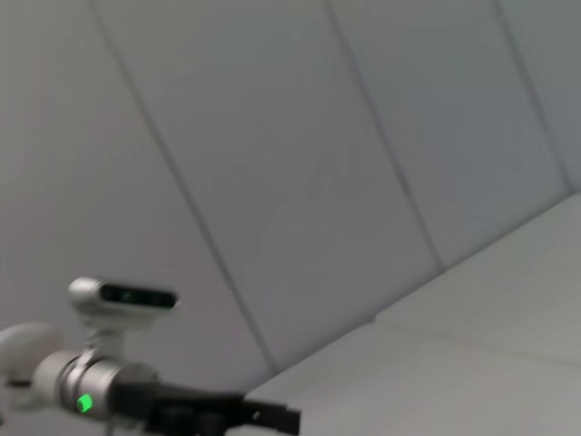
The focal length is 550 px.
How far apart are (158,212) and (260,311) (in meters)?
0.232

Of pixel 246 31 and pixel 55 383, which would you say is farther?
pixel 246 31

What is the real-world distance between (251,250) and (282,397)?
9.20 inches

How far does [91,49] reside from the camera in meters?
0.814

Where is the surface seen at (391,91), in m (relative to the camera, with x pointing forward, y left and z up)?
(0.974, -0.168, 0.226)

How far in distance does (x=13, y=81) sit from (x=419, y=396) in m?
0.696

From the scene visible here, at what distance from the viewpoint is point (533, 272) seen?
0.893 m

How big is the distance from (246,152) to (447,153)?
38.0cm

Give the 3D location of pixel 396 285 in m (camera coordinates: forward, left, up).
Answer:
(0.996, -0.180, -0.120)

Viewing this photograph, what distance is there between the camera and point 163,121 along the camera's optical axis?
84.7cm

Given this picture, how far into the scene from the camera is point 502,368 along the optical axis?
65.8 cm

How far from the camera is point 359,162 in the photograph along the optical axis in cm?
95.8

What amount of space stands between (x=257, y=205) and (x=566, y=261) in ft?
1.646

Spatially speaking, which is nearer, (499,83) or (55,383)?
(55,383)

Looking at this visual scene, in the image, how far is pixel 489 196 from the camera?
3.448ft

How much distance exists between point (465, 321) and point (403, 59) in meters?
0.466

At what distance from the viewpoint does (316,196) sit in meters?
0.933

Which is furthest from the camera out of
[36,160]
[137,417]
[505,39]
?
[505,39]

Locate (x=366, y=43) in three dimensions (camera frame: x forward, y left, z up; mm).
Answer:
(955, -121, 305)

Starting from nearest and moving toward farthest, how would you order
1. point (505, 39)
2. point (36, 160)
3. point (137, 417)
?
point (137, 417) < point (36, 160) < point (505, 39)

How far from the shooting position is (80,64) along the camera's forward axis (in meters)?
0.810

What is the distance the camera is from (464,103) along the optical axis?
1026 millimetres
